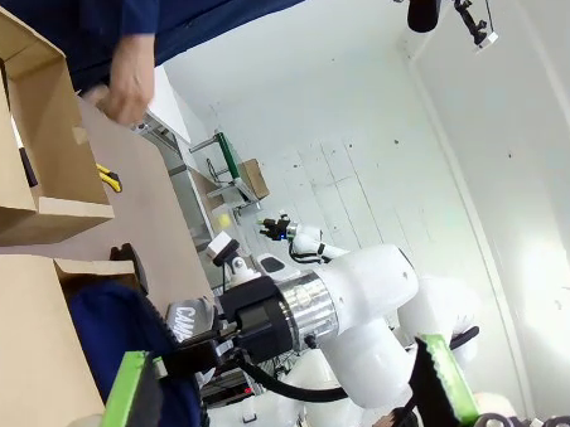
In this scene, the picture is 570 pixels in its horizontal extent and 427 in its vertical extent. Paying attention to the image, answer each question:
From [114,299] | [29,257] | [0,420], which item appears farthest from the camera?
[114,299]

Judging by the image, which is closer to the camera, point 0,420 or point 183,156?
point 0,420

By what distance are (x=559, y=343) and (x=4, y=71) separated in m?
3.429

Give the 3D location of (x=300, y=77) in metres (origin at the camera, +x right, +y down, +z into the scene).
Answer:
(0.132, -1.090, 3.555)

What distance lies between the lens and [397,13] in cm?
312.5

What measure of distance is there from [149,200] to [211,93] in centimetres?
254.7

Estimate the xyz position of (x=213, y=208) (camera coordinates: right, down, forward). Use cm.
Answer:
(-35.6, -2.7, 227.3)

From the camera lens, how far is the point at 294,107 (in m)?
3.559

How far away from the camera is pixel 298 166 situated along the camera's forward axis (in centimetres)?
352.7

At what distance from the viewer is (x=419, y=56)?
346.6cm

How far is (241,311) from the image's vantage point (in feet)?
1.569

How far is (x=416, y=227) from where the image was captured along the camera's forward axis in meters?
3.515

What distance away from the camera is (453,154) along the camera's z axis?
352.9 cm

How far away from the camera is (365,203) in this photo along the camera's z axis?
352.2cm

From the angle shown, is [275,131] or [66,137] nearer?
[66,137]

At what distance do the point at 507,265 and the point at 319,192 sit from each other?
157.6cm

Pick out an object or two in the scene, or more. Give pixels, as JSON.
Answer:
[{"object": "yellow utility knife", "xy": [109, 176]}]

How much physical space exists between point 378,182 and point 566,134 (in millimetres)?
1604
